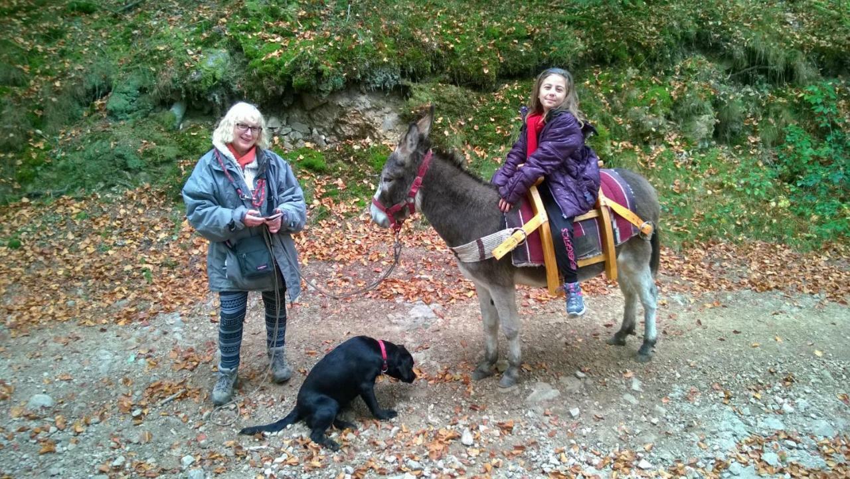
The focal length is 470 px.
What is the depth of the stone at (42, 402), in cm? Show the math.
Opposite edges: (27, 404), (53, 401)
True size ≈ 25.7 cm
Size in the image = sqrt((53 - 27)^2 + (404 - 401)^2) = 26 px
Depth = focal length * true size / size in the image = 470 * 25.7 / 26 = 464.6 cm
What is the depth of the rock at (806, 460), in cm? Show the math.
Opposite edges: (787, 456), (826, 467)
True size ≈ 32.9 cm
Size in the image = sqrt((826 - 787)^2 + (467 - 456)^2) = 41 px
Depth = focal length * true size / size in the image = 470 * 32.9 / 41 = 377.1 cm
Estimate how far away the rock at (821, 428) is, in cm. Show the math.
Opposite edges: (811, 429), (834, 429)
True size ≈ 20.1 cm
Size in the image = 834 - 811 = 23 px
Depth = focal length * true size / size in the image = 470 * 20.1 / 23 = 410.7 cm
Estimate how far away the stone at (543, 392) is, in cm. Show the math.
Opposite edges: (525, 399), (559, 392)
True size ≈ 33.6 cm
Size in the image = sqrt((559 - 525)^2 + (399 - 392)^2) = 35 px
Depth = focal length * true size / size in the image = 470 * 33.6 / 35 = 451.2 cm
